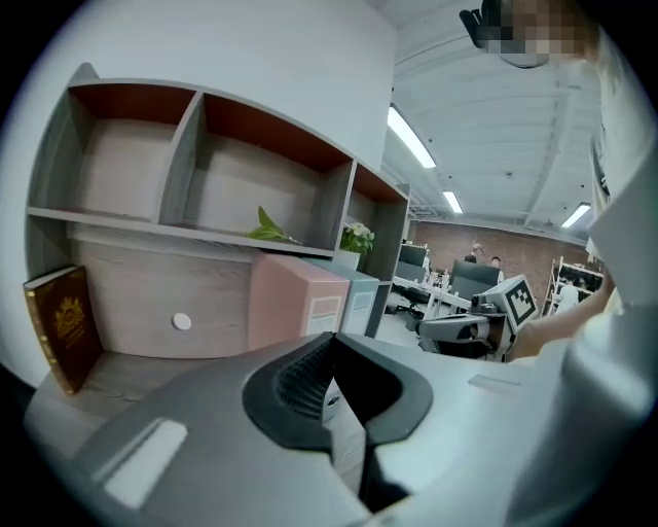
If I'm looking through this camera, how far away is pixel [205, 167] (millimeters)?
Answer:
about 242 mm
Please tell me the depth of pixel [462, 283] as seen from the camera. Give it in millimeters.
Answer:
about 1714 mm
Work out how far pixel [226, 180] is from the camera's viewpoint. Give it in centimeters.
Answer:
about 27.6 cm
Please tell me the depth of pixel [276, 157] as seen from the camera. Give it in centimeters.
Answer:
about 32.4 cm
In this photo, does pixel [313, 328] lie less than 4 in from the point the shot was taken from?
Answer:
no
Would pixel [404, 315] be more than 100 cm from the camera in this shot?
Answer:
yes
